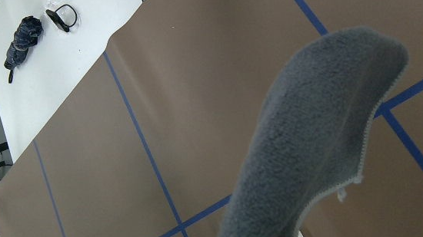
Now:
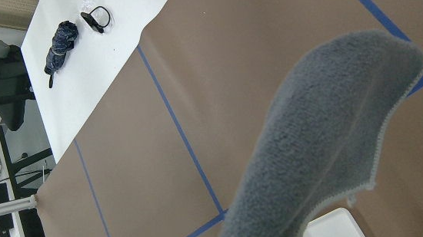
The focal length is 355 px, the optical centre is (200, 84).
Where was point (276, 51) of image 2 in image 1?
[240, 72]
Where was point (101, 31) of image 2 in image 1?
[67, 30]
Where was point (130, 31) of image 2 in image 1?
[97, 33]
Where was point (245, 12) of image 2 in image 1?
[213, 31]
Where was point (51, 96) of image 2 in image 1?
[11, 91]
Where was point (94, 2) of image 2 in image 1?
[60, 0]
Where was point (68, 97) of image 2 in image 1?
[29, 95]
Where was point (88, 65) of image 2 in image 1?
[51, 63]
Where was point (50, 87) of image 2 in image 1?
[9, 83]
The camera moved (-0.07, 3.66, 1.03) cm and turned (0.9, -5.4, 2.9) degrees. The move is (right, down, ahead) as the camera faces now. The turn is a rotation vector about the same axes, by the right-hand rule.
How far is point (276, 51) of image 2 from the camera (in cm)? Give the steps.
Same point in image 1: (240, 72)
Lens distortion: small
Corrected for the turn = (240, 72) rotated by (-0.9, 5.4, -2.9) degrees = (274, 75)
Shift in y = 75 - 51 = 24 px
Pixels from centre = 75 - 84 = -9 px
Depth = (focal length · move down - pixels from centre · move ahead) / shift = (355 · 3.66 - (-9) · 1.03) / 24 = (1299.3 - (-9.27)) / 24 = 1308.57 / 24 = 54.5 cm
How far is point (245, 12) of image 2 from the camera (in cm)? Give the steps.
Same point in image 1: (213, 31)
Lens distortion: small
Corrected for the turn = (213, 31) rotated by (-0.9, 5.4, -2.9) degrees = (244, 35)
Shift in y = 35 - 12 = 23 px
Pixels from centre = 35 - 84 = -49 px
Depth = (focal length · move down - pixels from centre · move ahead) / shift = (355 · 3.66 - (-49) · 1.03) / 23 = (1299.3 - (-50.47)) / 23 = 1349.77 / 23 = 58.7 cm
